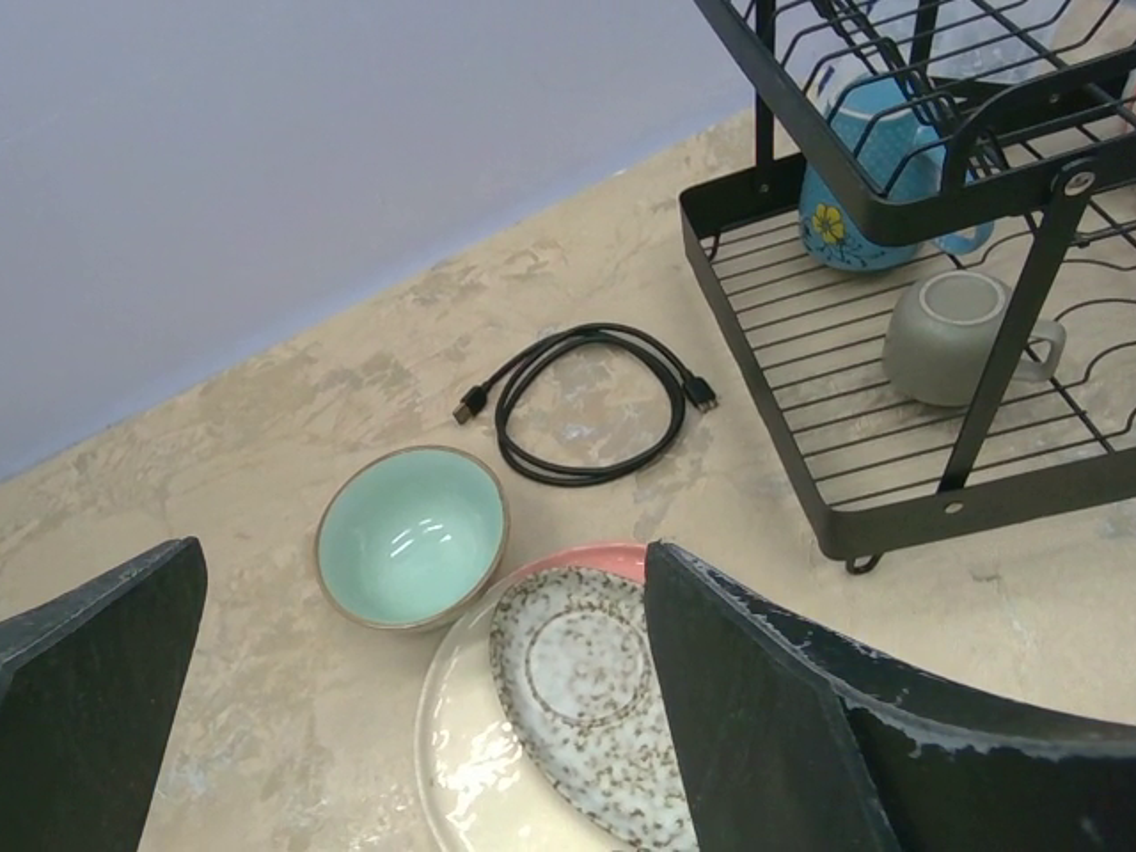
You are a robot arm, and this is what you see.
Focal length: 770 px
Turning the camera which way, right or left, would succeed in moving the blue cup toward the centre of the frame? right
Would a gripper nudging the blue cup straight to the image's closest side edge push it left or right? right
